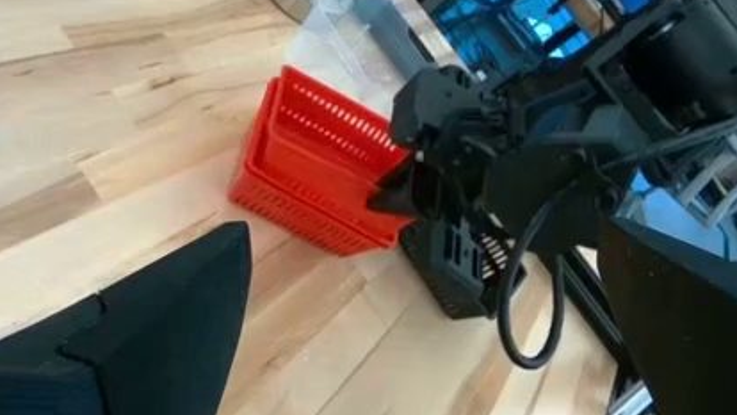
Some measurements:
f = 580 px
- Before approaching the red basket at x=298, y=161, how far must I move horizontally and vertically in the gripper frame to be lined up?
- left 2.8 inches / down 4.6 inches
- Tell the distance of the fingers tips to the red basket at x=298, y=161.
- 14.6 inches
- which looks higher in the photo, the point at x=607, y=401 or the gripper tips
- the gripper tips
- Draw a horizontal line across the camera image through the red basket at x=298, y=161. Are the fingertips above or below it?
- below
